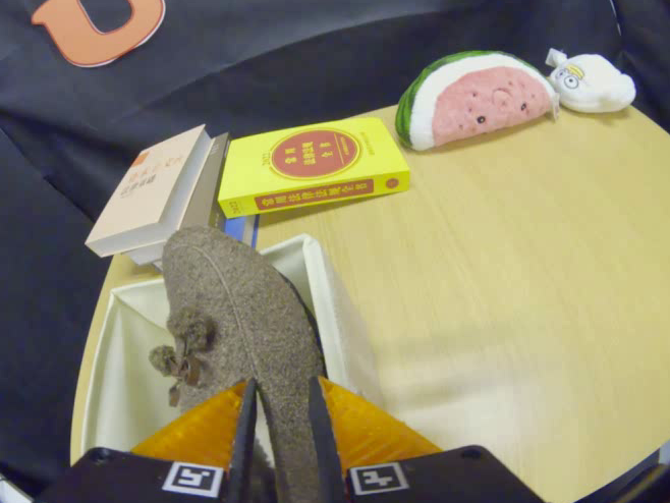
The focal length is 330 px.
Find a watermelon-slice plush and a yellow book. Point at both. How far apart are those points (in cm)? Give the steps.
Watermelon-slice plush: at (477, 92), depth ≈ 39.1 cm
Yellow book: at (332, 161), depth ≈ 46.1 cm
Difference in the image plane ≈ 25.3 cm
Depth difference = 46.1 − 39.1 = 7.0 cm
Distance = √(difference in the image plane² + depth difference²) = √(25.3² + 7.0²) = 26.3 cm
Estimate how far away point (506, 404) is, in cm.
20.8
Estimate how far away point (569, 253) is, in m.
0.275
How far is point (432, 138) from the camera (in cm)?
45.2
